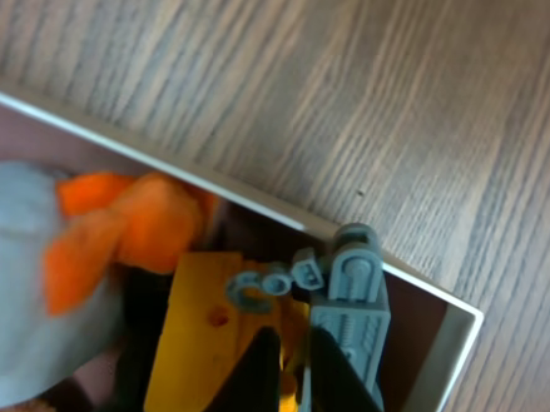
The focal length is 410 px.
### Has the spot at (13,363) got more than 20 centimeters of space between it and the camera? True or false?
False.

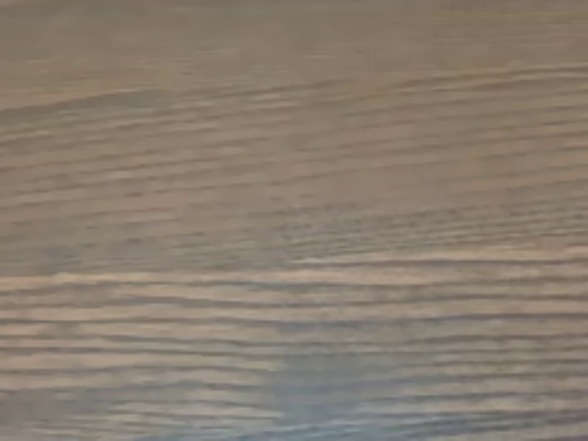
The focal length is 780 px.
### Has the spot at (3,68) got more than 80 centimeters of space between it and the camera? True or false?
False.

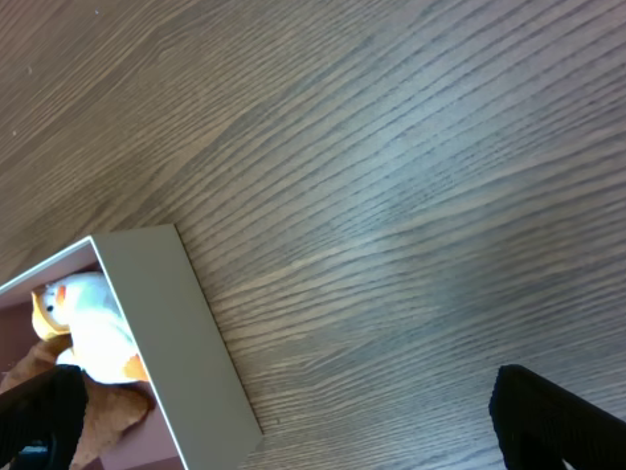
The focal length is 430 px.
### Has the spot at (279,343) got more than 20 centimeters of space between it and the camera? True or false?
True.

